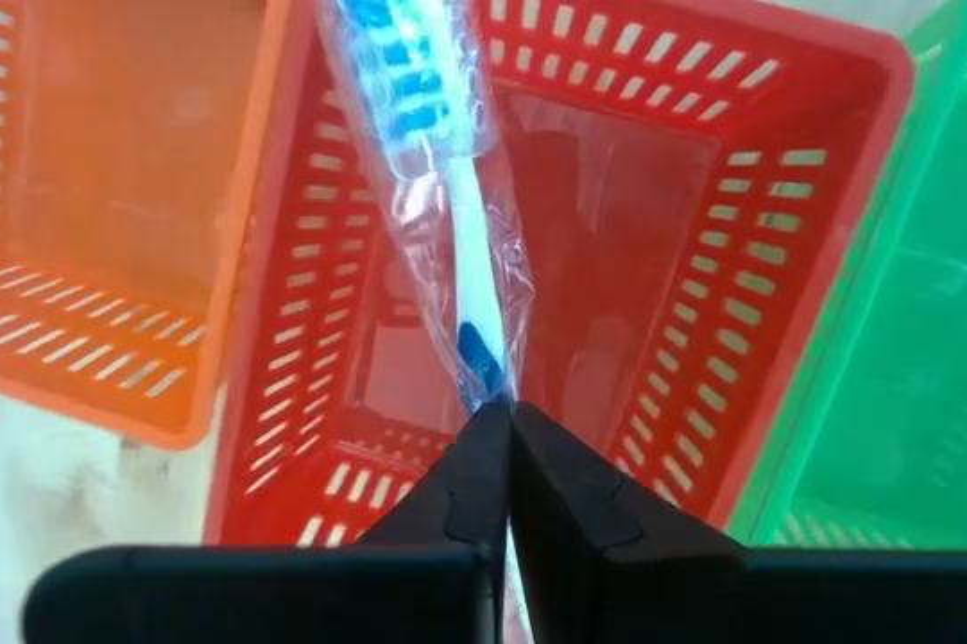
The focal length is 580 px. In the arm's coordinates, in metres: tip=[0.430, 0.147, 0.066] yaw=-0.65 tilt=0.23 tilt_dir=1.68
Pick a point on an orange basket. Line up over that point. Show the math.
Orange basket: pixel (81, 106)
Going straight down, the gripper lands at: (530, 352)
Error right in the image ≈ -0.135 m
Error up in the image ≈ 0.073 m
Image right, in the arm's axes = (cos(yaw), sin(yaw)) = (cos(-0.65), sin(-0.65)) = (0.796, -0.605)
Image up, in the arm's axes = (-sin(yaw), cos(yaw)) = (0.605, 0.796)
Move = error right · image right + error up · image up = -0.135 · (0.796, -0.605) + 0.073 · (0.605, 0.796) = (-0.063, 0.140) m
New position = tip + move = (0.430, 0.147) + (-0.063, 0.140) = (0.367, 0.287) m
Length of the move = √((-0.063)² + 0.140²) = 0.154 m
Lined up before the move (within 0.02 m)? 0.154 ≥ 0.02, so no
